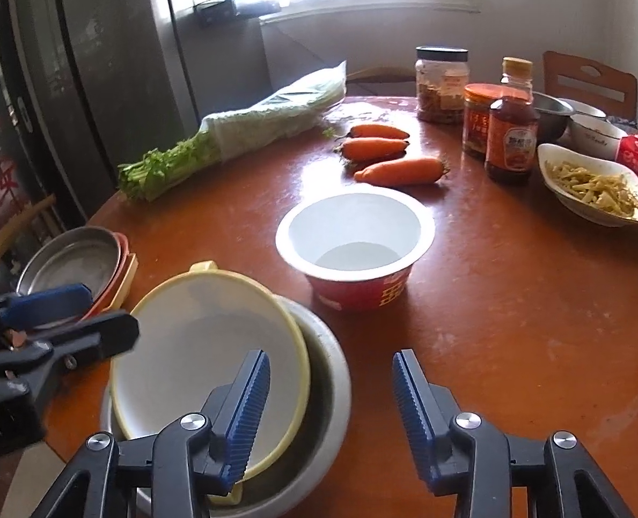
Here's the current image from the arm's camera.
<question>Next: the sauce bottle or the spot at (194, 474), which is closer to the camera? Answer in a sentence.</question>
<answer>I'd say the spot at (194, 474).</answer>
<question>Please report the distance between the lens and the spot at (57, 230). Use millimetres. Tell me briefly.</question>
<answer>Looks like 876 millimeters.</answer>
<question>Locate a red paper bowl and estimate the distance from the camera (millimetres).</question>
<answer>(357, 238), 285 millimeters</answer>
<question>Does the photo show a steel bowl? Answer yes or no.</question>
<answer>yes</answer>
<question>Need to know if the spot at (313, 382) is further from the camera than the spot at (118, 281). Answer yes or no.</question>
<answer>no</answer>
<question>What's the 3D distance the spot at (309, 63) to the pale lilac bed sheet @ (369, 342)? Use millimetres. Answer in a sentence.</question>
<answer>There isn't a pale lilac bed sheet in this view.</answer>
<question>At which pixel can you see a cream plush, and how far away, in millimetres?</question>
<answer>I don't see the cream plush anywhere in the frame.</answer>
